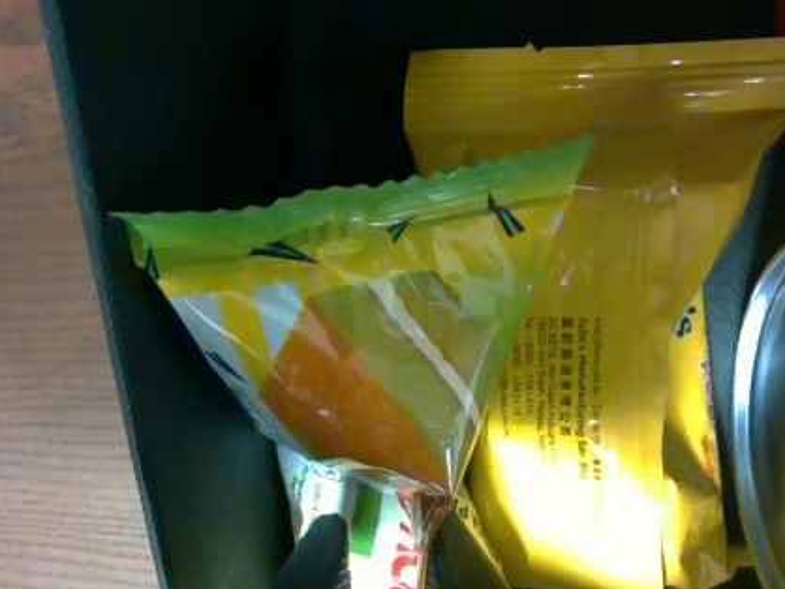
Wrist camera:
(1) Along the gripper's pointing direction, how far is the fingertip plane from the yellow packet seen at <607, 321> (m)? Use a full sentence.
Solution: Only counting the approach direction, the yellow packet seen at <607, 321> is forward of the fingertip plane by 0.023 meters.
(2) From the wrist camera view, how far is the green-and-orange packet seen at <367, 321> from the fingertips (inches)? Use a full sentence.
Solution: From the fingertips, the distance to the green-and-orange packet seen at <367, 321> comes to 1.7 inches.
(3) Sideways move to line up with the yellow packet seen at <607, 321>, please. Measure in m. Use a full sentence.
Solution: The lateral move that lines the hand up with the yellow packet seen at <607, 321> is 0.039 meters right.
